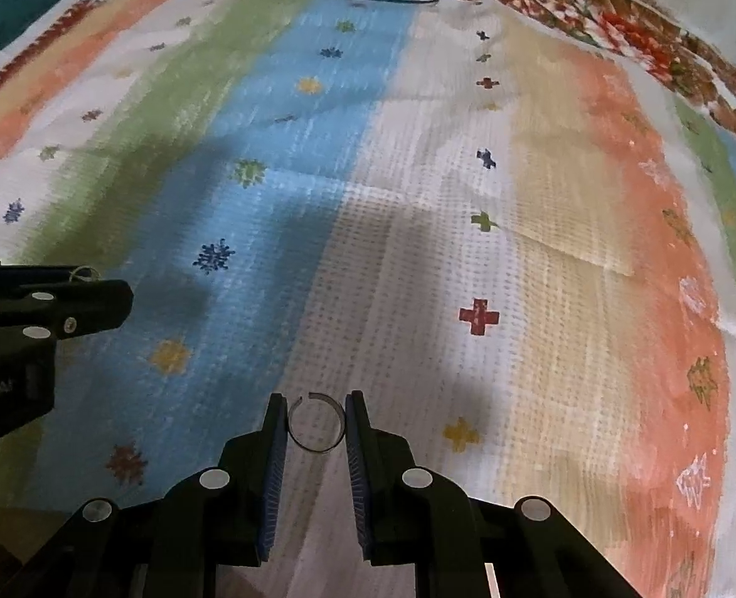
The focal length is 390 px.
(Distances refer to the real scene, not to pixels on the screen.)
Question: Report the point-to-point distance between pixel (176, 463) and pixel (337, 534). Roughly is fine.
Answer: 0.08 meters

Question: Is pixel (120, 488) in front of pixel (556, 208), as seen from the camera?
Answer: yes

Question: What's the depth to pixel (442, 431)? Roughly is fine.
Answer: 0.16 meters

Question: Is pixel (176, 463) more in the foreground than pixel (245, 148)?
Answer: yes

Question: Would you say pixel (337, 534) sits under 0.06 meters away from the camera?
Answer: no

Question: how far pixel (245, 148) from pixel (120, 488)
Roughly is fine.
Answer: 0.21 meters

